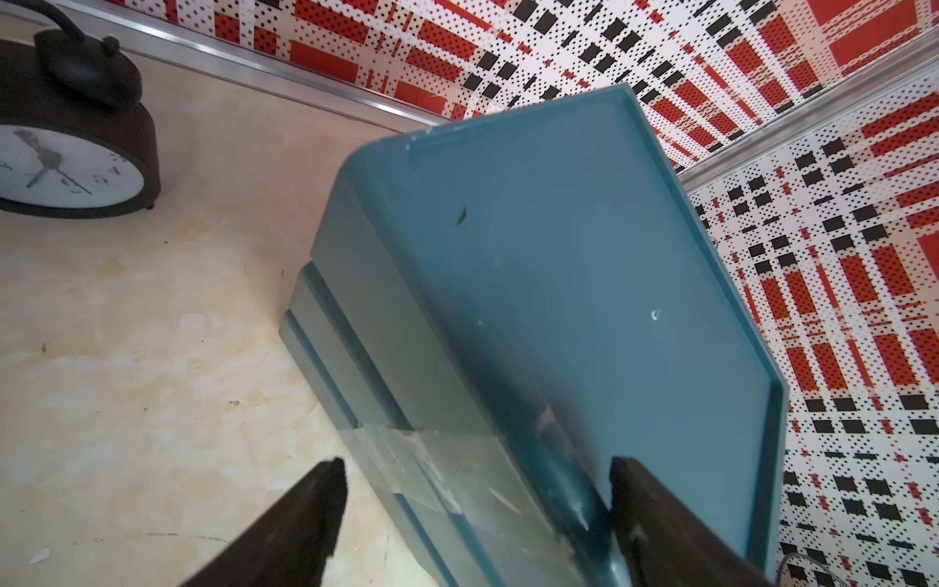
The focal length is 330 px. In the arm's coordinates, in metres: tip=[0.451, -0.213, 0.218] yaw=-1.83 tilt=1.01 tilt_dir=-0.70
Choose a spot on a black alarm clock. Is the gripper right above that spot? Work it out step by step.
Black alarm clock: pixel (86, 78)
Spot straight below the gripper: (474, 476)
Gap right in the picture ≈ -0.156 m
Gap up in the picture ≈ 0.163 m
Picture right, in the arm's axes = (cos(yaw), sin(yaw)) = (cos(-1.83), sin(-1.83)) = (-0.256, -0.967)
Picture up, in the arm's axes = (-sin(yaw), cos(yaw)) = (0.967, -0.256)
Move = gap right × picture right + gap up × picture up = -0.156 × (-0.256, -0.967) + 0.163 × (0.967, -0.256) = (0.198, 0.109) m
Goal = tip + move = (0.451, -0.213) + (0.198, 0.109) = (0.649, -0.104) m
Length of the move = √(0.198² + 0.109²) = 0.226 m
Lined up (within 0.02 m)? 0.226 ≥ 0.02, so no
